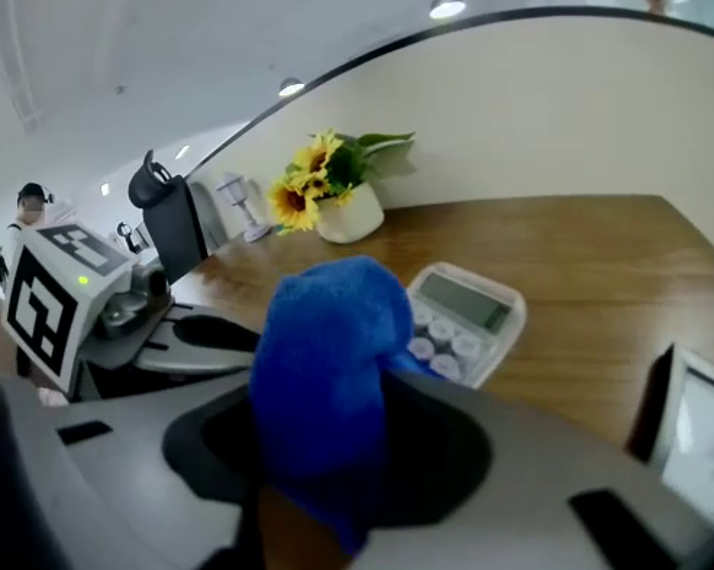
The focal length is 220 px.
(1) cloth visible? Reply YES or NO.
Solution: YES
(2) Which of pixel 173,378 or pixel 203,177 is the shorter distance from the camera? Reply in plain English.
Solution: Pixel 173,378 is in front.
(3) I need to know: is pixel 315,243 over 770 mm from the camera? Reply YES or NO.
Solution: NO
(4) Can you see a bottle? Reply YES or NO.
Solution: NO
